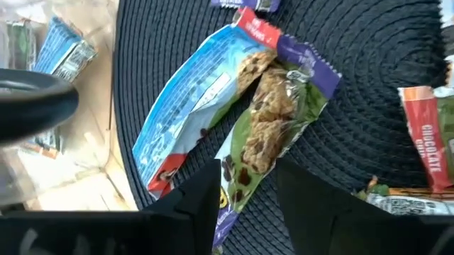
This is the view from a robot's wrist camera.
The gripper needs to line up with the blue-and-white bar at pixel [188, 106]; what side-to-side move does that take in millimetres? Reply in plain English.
I'd say 32 millimeters left.

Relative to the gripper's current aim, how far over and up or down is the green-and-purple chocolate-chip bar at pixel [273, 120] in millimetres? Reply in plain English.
11 millimeters right and 22 millimeters up, then it's aligned.

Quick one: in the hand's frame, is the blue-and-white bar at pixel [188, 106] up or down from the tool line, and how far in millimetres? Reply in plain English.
Approximately 25 millimeters up.

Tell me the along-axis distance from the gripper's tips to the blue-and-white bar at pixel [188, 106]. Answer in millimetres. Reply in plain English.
23 millimeters forward.

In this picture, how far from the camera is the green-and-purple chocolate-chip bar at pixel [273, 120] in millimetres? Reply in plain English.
Somewhere near 109 millimeters.

